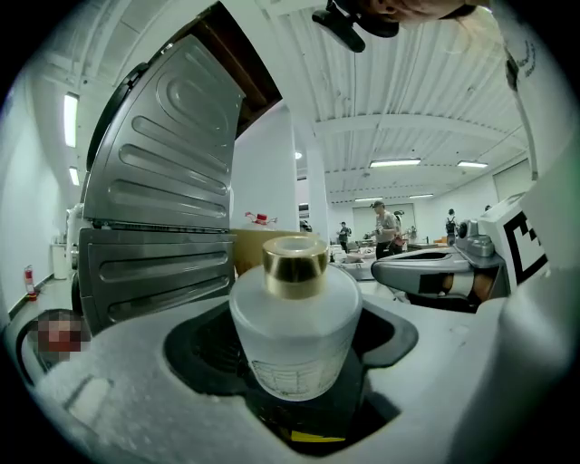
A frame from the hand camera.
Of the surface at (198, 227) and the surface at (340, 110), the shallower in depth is the surface at (198, 227).
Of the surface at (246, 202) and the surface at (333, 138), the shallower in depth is the surface at (246, 202).
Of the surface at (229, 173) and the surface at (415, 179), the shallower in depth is the surface at (229, 173).
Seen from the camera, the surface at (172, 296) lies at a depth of 1 ft.
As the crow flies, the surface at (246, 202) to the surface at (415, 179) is 17 ft.
